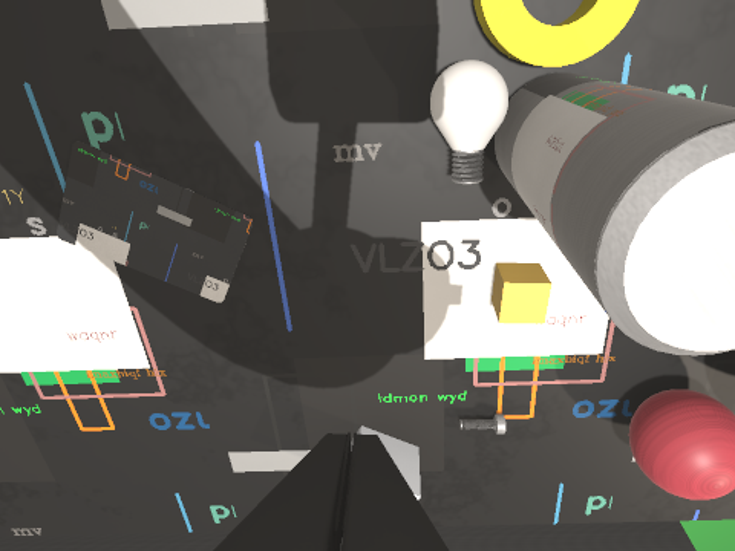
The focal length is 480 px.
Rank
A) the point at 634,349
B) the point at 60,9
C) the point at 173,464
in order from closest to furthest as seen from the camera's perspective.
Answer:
1. the point at 60,9
2. the point at 634,349
3. the point at 173,464

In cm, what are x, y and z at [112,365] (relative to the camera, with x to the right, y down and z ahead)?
(-14.6, 5.1, 28.5)

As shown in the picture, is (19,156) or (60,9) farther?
(19,156)

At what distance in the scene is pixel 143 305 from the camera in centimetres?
26.5

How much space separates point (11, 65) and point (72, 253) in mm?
88

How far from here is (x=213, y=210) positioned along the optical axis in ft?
0.777

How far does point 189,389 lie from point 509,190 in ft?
0.703

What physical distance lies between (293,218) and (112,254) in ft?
0.314

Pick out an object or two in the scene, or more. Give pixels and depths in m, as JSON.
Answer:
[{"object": "card", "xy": [150, 224], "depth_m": 0.243}, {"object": "can", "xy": [683, 207], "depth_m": 0.087}, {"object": "cube", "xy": [521, 293], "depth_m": 0.221}, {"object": "bolt", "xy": [486, 424], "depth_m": 0.279}, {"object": "ball", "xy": [689, 444], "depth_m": 0.225}, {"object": "bulb", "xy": [469, 114], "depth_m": 0.179}]

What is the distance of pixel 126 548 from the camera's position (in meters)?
0.614

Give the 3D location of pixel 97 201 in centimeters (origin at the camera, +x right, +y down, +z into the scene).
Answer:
(-12.9, -3.6, 23.9)

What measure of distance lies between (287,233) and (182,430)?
0.154 metres

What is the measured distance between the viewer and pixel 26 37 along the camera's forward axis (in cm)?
20.9

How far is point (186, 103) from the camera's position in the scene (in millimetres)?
216

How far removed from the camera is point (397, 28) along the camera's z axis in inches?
7.71

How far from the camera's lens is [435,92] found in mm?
186

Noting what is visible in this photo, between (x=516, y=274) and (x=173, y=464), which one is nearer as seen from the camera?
(x=516, y=274)

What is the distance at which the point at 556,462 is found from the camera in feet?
0.982
